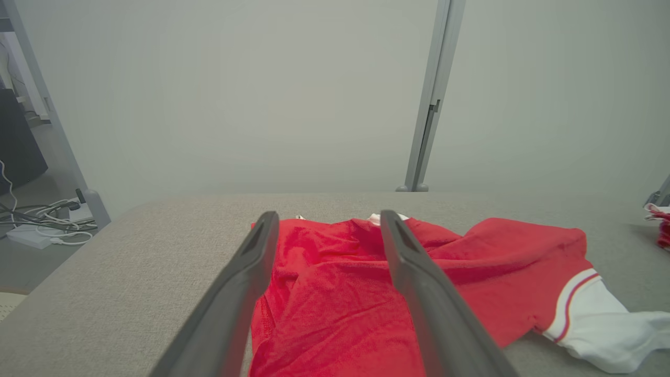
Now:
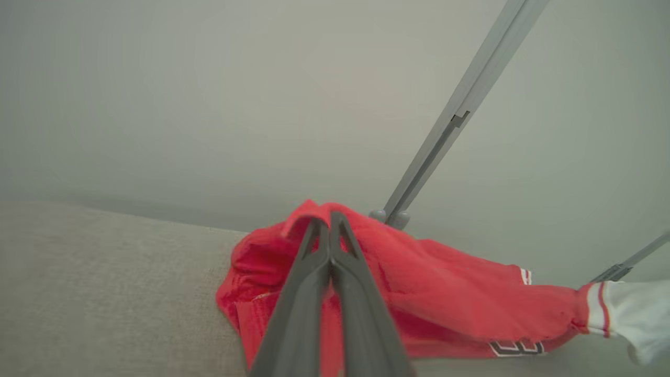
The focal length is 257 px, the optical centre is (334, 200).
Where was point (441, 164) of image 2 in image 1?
[436, 140]
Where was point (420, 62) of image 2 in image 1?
[393, 81]
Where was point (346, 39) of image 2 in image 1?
[346, 84]
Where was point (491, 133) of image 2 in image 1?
[463, 108]
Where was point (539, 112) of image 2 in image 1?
[492, 83]
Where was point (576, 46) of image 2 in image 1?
[495, 35]
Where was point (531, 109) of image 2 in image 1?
[484, 84]
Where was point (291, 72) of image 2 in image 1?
[321, 111]
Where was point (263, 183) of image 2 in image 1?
[319, 184]
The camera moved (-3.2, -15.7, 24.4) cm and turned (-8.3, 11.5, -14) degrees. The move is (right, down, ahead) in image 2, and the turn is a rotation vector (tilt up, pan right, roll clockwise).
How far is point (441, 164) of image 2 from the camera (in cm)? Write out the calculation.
Same point in image 1: (436, 140)
Lens distortion: small
Without the rotation = (436, 140) rotated by (8.3, -11.5, 14) degrees = (398, 125)
Disparity in x = 398 - 441 = -43 px
Pixels from centre = 398 - 334 = 64 px
Depth = (focal length * move right - pixels from centre * move ahead) / disparity = (257 * (-3.2) - 64 * 24.4) / (-43) = (-822.4 - 1561.6) / (-43) = -2384 / (-43) = 55.4 cm
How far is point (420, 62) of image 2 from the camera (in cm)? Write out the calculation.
Same point in image 1: (393, 81)
Lens distortion: small
Without the rotation = (393, 81) rotated by (8.3, -11.5, 14) degrees = (376, 51)
Disparity in x = 376 - 420 = -44 px
Pixels from centre = 376 - 334 = 42 px
Depth = (focal length * move right - pixels from centre * move ahead) / disparity = (257 * (-3.2) - 42 * 24.4) / (-44) = (-822.4 - 1024.8) / (-44) = -1847.2 / (-44) = 42.0 cm
